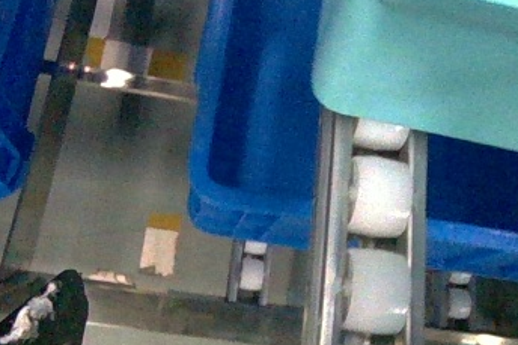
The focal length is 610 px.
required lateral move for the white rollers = right
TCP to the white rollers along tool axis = 90 mm
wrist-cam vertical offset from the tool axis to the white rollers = down 87 mm
